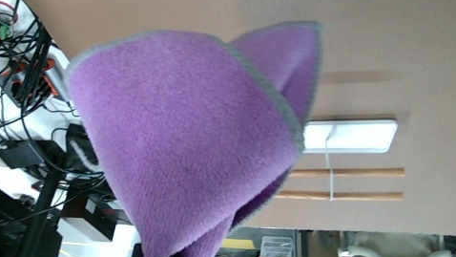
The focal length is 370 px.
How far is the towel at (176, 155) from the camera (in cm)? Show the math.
Actual span ≈ 8.5 cm
Endpoints: (98, 160), (303, 148)
Apparent span = √((303 - 98)² + (160 - 148)²) = 205 px
Depth = focal length · actual span / apparent span = 370 · 8.5 / 205 = 15.3 cm
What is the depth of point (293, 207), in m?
0.94
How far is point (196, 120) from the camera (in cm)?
15.2
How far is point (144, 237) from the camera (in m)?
0.14
